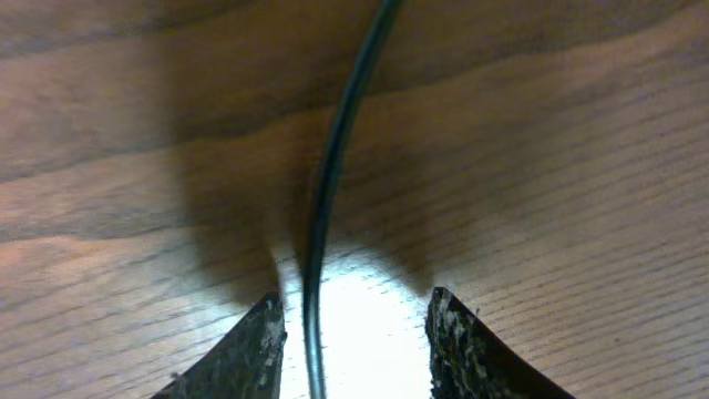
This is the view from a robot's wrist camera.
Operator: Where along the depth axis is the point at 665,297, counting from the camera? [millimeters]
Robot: Approximately 116 millimeters.
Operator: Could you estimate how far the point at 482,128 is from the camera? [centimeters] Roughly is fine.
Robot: That's 9 centimeters.
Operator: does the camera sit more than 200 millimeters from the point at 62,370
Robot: No.
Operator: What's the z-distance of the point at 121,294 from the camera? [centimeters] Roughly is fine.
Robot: Approximately 10 centimeters.
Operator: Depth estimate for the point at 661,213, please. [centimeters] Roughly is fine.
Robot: About 11 centimeters.
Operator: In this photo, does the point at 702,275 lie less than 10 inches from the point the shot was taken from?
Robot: Yes.
